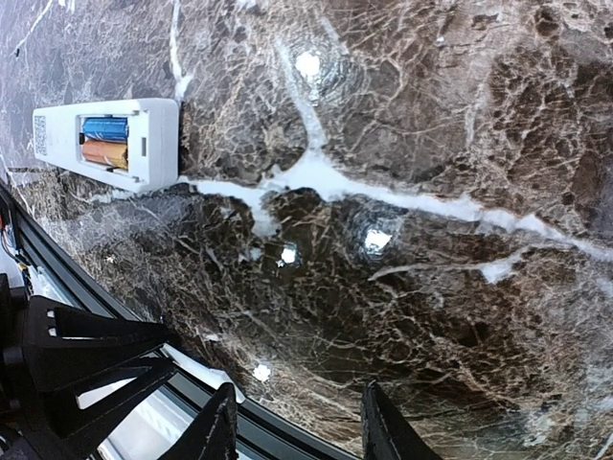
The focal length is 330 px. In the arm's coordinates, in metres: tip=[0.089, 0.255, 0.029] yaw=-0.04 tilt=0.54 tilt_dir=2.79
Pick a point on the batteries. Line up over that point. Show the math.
Batteries: pixel (106, 127)
Going straight down, the gripper lands at: (329, 359)
Gap right in the image ≈ -0.092 m
Gap up in the image ≈ 0.084 m
Image right, in the arm's axes = (cos(yaw), sin(yaw)) = (cos(-0.04), sin(-0.04)) = (0.999, -0.040)
Image up, in the arm's axes = (-sin(yaw), cos(yaw)) = (0.040, 0.999)
Move = gap right · image right + gap up · image up = -0.092 · (0.999, -0.040) + 0.084 · (0.040, 0.999) = (-0.089, 0.088) m
Goal = tip + move = (0.089, 0.255) + (-0.089, 0.088) = (0.000, 0.343) m
Length of the move = √((-0.089)² + 0.088²) = 0.125 m
Lined up before the move (within 0.02 m)? 0.125 ≥ 0.02, so no
